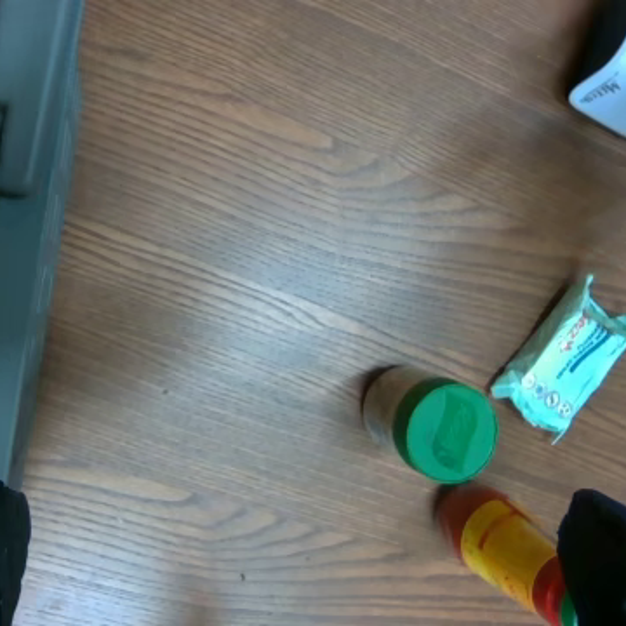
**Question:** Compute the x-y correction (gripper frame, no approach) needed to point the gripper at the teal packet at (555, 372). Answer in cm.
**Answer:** To line the gripper up with the teal packet at (555, 372) in its own frame, it should move 20.9 cm right and 16.4 cm down.

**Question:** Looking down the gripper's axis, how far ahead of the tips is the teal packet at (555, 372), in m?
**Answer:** The teal packet at (555, 372): 0.307 m.

